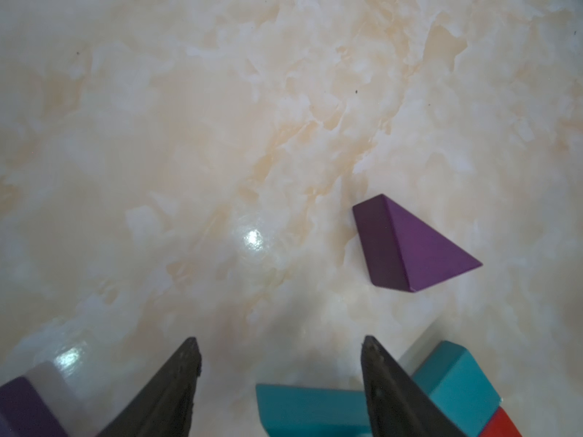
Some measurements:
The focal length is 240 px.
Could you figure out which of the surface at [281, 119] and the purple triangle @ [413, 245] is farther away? The surface at [281, 119] is deeper.
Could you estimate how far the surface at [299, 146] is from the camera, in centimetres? Roughly 13.4 cm.
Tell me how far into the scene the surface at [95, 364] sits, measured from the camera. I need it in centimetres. Somewhere near 9.8 cm.
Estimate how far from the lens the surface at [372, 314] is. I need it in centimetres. Somewhere near 13.0 cm.
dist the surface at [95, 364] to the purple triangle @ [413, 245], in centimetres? roughly 14.0 cm
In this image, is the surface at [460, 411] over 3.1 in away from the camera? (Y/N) Y
